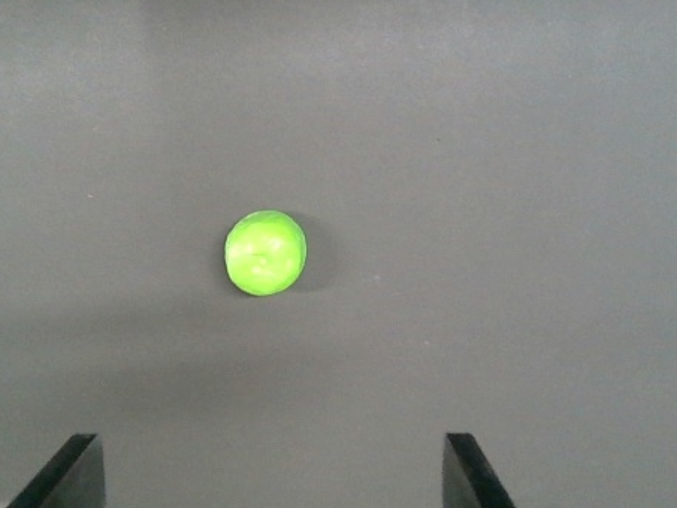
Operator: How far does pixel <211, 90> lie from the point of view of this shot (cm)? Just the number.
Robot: 52.9
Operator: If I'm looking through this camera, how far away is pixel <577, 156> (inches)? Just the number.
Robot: 22.3
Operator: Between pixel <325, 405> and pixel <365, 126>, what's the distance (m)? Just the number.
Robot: 0.288
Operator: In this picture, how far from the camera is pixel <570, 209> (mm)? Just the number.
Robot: 579
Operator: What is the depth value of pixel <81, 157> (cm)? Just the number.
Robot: 53.4
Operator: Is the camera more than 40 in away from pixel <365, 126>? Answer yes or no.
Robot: No
